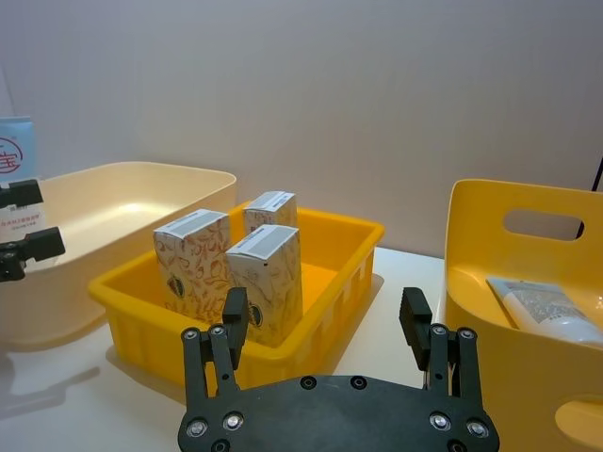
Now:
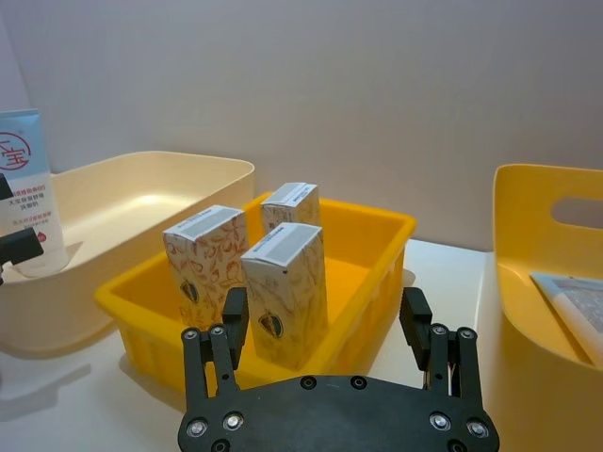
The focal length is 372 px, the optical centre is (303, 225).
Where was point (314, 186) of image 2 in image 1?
[292, 195]
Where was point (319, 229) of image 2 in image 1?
[296, 230]
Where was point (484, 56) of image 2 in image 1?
[444, 83]
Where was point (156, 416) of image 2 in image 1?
[143, 400]
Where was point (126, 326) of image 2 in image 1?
[118, 318]
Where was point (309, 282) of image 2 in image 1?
[286, 276]
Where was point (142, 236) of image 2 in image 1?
[131, 237]
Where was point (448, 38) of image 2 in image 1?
[413, 66]
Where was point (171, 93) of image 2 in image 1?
[158, 107]
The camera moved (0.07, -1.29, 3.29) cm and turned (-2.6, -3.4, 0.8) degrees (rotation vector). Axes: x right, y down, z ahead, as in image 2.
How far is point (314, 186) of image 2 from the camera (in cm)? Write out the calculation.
In image 1: (292, 195)
Lens distortion: small
With the camera's turn undone = (292, 195) rotated by (2.6, 3.4, -0.8) degrees = (314, 178)
Parallax in y = 178 − 186 = -8 px, too small to triangulate
Estimated depth ≈ 36.0 cm
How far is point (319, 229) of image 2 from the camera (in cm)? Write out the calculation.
In image 1: (296, 230)
Lens distortion: small
With the camera's turn undone = (296, 230) rotated by (2.6, 3.4, -0.8) degrees = (318, 213)
Parallax in y = 213 − 229 = -16 px
Pixels from centre = 213 − 225 = -12 px
Depth = (focal length × move down − pixels from centre × move ahead) / parallax = (372 × (-1.29) − (-12) × 3.29) / (-16) = (-479.88 − (-39.48)) / (-16) = -440.4 / (-16) = 27.5 cm
